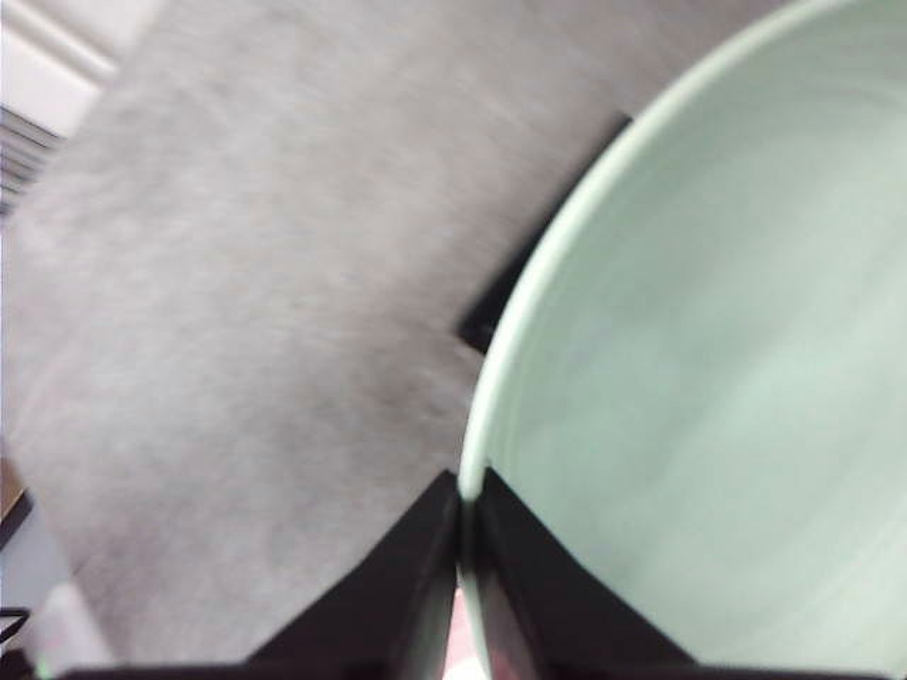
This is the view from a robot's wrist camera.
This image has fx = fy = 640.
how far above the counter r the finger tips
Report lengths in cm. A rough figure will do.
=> The drop is 20 centimetres.
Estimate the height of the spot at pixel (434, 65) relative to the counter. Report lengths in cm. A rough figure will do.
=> It's 0 centimetres up.
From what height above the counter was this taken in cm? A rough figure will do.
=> The camera is at 31 centimetres.
